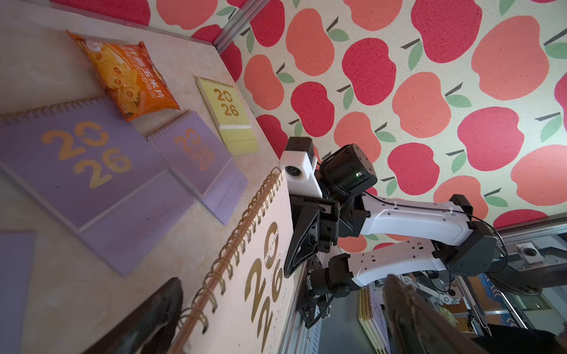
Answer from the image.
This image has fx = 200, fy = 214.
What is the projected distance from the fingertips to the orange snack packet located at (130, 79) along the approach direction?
296 mm
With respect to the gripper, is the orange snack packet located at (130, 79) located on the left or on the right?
left
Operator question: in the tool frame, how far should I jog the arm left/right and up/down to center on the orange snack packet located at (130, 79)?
246 mm left; 71 mm up
